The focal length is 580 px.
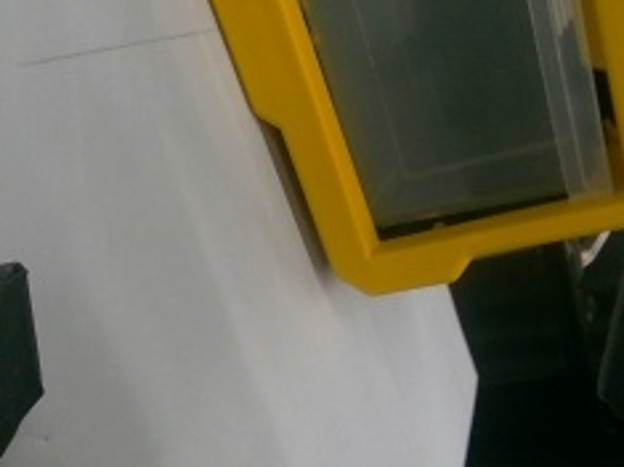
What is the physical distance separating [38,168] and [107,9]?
5.4 centimetres

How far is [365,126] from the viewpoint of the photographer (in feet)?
0.683

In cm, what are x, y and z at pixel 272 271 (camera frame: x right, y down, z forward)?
(-1.4, 1.3, 19.6)

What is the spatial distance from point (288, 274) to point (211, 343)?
0.055 meters

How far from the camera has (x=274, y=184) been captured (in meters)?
0.210

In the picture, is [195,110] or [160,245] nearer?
[160,245]

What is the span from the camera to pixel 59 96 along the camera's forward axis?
12.6cm

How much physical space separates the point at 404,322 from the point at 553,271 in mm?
869

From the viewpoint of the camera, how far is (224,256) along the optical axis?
172 mm

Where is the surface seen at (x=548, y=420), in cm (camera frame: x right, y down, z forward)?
(45.4, 36.3, 112.7)

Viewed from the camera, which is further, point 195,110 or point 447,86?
point 447,86

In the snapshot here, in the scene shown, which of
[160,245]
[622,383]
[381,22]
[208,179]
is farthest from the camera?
[381,22]

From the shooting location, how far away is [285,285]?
202 millimetres

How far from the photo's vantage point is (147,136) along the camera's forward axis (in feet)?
0.496

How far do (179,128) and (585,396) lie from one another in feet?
3.851

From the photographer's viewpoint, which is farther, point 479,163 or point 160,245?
point 479,163

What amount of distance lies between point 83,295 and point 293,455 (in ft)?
0.315

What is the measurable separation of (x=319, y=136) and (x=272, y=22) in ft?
0.131

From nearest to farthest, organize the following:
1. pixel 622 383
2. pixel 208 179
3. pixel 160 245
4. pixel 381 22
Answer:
pixel 622 383 → pixel 160 245 → pixel 208 179 → pixel 381 22

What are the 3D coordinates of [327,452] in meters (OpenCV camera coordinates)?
(0.006, 0.079, 0.205)

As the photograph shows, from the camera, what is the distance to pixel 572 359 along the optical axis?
1122mm

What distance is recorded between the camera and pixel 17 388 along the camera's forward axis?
0.250 feet

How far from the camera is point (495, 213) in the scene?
0.673 feet
